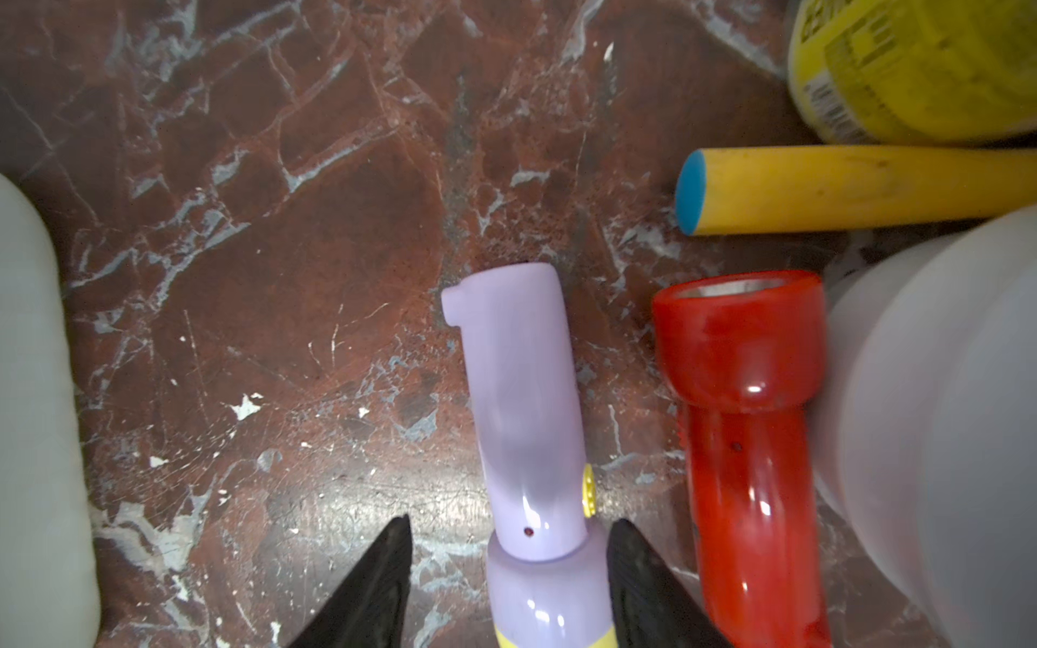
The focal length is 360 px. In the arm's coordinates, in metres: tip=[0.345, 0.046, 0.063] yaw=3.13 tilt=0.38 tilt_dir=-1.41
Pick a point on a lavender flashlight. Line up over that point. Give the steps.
Lavender flashlight: pixel (527, 403)
Spot straight below the gripper: (513, 489)
Offset right in the picture ≈ 0.005 m
Offset up in the picture ≈ 0.026 m
Picture right, in the arm's axes = (cos(yaw), sin(yaw)) = (cos(3.13), sin(3.13)) = (-1.000, 0.012)
Picture up, in the arm's axes = (-sin(yaw), cos(yaw)) = (-0.012, -1.000)
Move = offset right × picture right + offset up × picture up = 0.005 × (-1.000, 0.012) + 0.026 × (-0.012, -1.000) = (-0.005, -0.026) m
Target = tip + move = (0.345, 0.046) + (-0.005, -0.026) = (0.340, 0.020) m
Length of the move = √((-0.005)² + (-0.026)²) = 0.026 m
Lined up to begin with (within 0.02 m)? 0.026 ≥ 0.02, so no
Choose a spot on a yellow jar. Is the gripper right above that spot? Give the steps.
Yellow jar: pixel (919, 68)
Spot straight below the gripper: (513, 489)
Offset right in the picture ≈ 0.105 m
Offset up in the picture ≈ 0.113 m
Picture right, in the arm's axes = (cos(yaw), sin(yaw)) = (cos(3.13), sin(3.13)) = (-1.000, 0.012)
Picture up, in the arm's axes = (-sin(yaw), cos(yaw)) = (-0.012, -1.000)
Move = offset right × picture right + offset up × picture up = 0.105 × (-1.000, 0.012) + 0.113 × (-0.012, -1.000) = (-0.106, -0.112) m
Target = tip + move = (0.345, 0.046) + (-0.106, -0.112) = (0.239, -0.066) m
Length of the move = √((-0.106)² + (-0.112)²) = 0.154 m
Lined up (within 0.02 m)? 0.154 ≥ 0.02, so no
